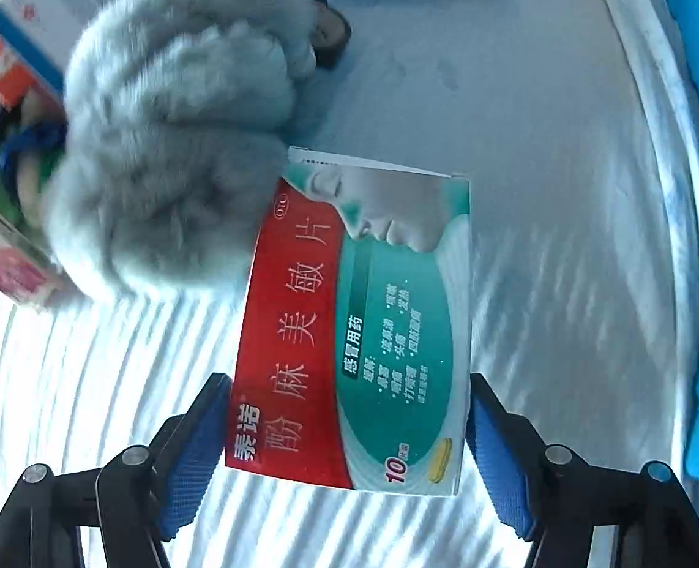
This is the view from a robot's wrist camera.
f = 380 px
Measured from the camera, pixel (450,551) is 11.5 cm away.
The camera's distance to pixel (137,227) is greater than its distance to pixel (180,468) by 3.8 cm.
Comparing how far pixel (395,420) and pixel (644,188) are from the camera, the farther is pixel (644,188).
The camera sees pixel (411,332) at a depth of 10.2 cm.
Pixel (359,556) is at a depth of 11.9 cm.
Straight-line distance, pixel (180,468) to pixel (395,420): 5.5 cm.
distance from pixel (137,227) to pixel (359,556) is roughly 14.4 cm
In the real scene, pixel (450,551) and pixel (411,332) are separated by 9.4 cm, point to point.
